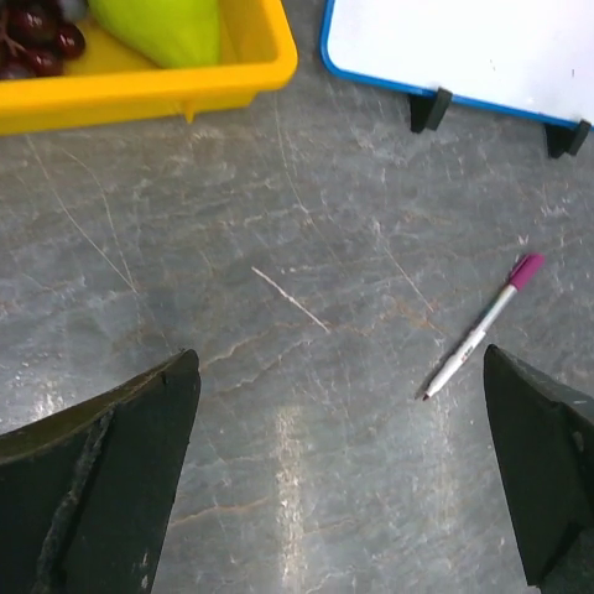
side offset the yellow tray near (111,86) (inches; use signs: + is left)	4.5
measured fingertip distance to the whiteboard near (546,61) (inches)	14.5
left or right the magenta end cap near (532,262)	right
the yellow tray near (111,86) depth from viewpoint (inches)	9.5
